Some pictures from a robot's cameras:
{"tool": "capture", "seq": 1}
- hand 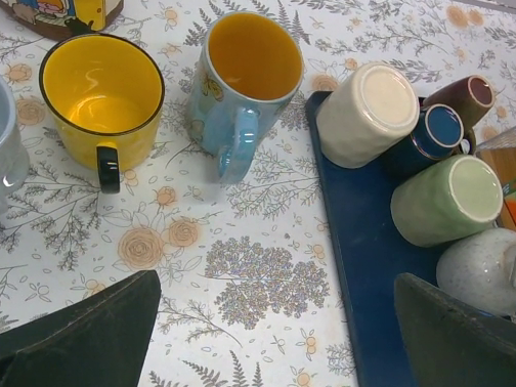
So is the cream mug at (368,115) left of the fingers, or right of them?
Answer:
right
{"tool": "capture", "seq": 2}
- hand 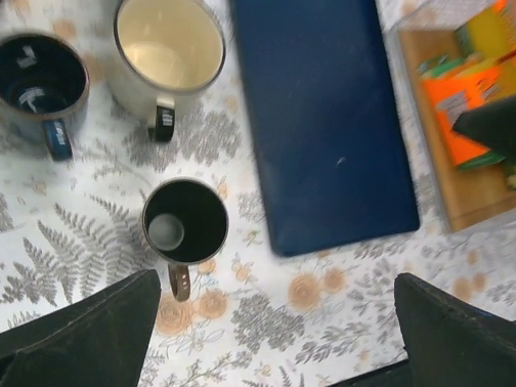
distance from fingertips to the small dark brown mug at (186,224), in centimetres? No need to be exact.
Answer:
24
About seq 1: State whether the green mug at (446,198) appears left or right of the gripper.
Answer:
right
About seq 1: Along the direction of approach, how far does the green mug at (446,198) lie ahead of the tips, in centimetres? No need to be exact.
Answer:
20
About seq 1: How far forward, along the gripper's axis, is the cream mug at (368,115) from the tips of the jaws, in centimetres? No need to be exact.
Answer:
25
